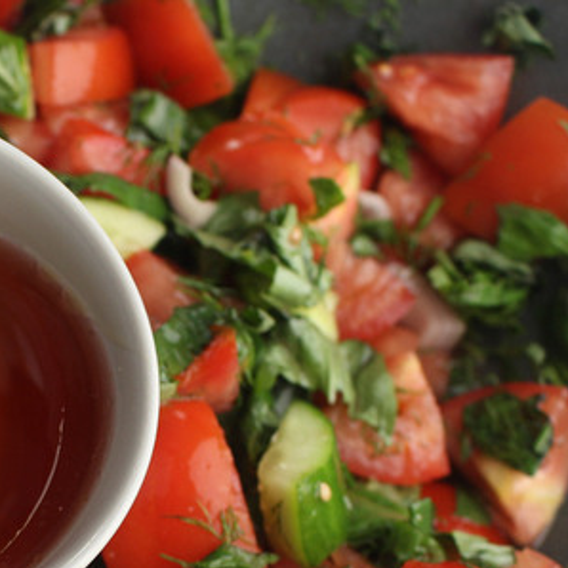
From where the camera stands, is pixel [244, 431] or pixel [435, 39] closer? pixel [244, 431]
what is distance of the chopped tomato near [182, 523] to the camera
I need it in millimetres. 257
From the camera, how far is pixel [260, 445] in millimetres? 277
